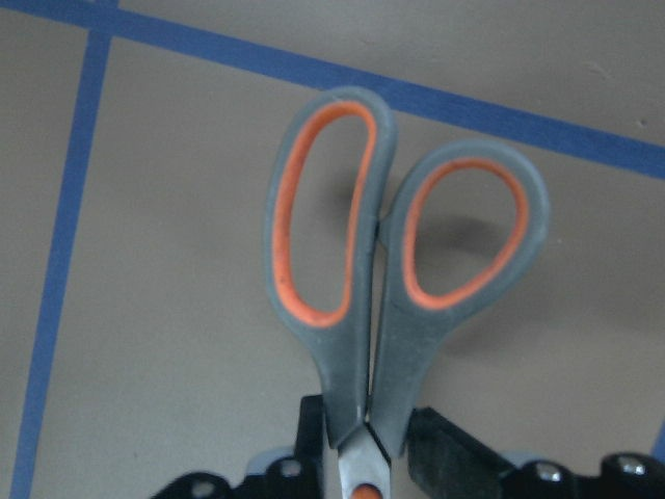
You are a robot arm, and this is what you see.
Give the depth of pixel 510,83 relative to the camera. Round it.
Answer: 16 cm
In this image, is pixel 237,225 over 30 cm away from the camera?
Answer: No
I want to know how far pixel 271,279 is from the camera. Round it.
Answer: 16 cm
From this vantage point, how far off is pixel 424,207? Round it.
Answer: 17 cm
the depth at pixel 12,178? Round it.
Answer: 20 cm
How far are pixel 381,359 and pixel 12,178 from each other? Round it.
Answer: 17 cm
